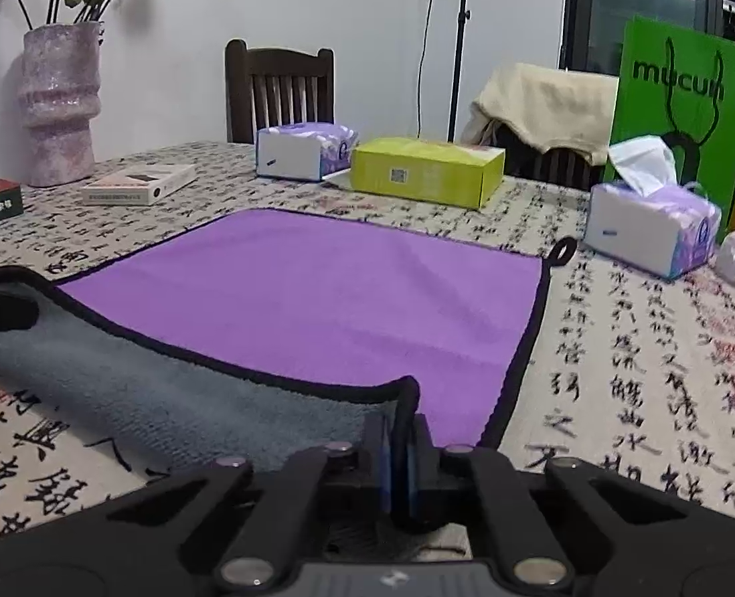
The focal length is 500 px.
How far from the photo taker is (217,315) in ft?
0.899

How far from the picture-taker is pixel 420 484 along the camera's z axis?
0.298 ft

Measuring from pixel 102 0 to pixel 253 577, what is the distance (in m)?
0.771

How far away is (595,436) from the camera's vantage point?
19.4 cm

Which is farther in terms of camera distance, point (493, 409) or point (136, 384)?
point (493, 409)

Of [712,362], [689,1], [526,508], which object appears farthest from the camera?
[689,1]

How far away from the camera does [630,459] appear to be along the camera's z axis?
0.179 meters

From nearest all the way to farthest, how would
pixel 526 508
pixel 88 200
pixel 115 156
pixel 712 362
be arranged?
pixel 526 508, pixel 712 362, pixel 88 200, pixel 115 156

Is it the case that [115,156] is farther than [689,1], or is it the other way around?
[689,1]

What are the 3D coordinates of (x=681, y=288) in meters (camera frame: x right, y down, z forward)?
(0.266, -0.009, 0.363)

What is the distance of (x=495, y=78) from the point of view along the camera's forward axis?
136.7 centimetres

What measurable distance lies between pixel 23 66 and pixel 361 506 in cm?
77.8

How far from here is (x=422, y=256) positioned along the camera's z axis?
0.375 metres

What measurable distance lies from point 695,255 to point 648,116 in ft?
0.767

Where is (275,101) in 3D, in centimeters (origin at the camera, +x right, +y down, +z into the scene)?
(-23.7, -49.7, 117.8)

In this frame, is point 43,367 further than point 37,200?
No

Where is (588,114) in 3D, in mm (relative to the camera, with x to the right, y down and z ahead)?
(638, -544, 1282)

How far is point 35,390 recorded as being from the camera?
0.639 ft

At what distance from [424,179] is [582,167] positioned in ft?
3.315

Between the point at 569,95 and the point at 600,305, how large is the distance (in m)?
1.220

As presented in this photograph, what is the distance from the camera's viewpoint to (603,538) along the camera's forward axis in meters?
0.059

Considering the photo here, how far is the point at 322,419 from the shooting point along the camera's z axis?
6.39 inches

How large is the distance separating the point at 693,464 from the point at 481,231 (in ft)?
1.085
